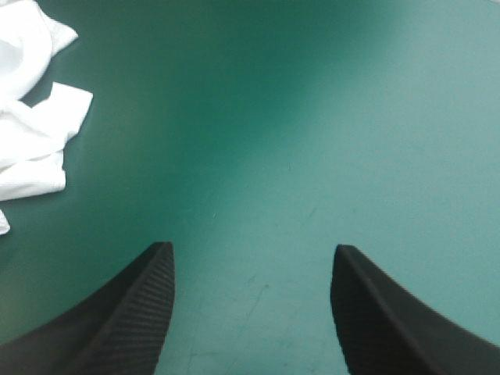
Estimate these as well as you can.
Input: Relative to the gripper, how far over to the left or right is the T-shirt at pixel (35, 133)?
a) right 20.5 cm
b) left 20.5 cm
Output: b)
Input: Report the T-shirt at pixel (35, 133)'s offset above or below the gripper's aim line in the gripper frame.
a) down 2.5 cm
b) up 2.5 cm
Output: a)
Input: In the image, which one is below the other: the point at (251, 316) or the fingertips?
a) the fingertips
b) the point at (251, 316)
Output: b)
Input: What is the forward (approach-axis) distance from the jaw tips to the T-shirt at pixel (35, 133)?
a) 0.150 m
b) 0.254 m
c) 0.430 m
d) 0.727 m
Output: b)
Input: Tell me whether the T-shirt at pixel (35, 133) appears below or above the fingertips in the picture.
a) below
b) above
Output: b)
